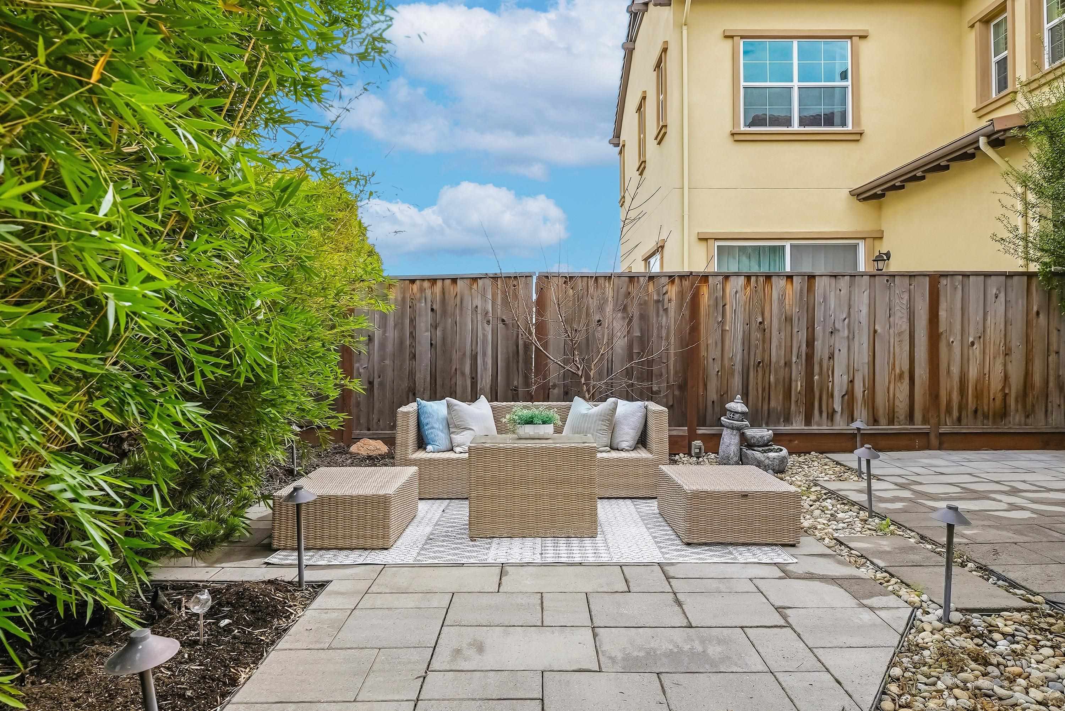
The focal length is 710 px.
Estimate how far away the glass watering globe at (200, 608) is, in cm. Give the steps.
Edges: (189, 600), (202, 643)
Real size ≈ 17.3 cm
Apparent size = √((202 - 189)² + (643 - 600)²) = 45 px
Distance = focal length · real size / apparent size = 710 · 17.3 / 45 = 273.0 cm
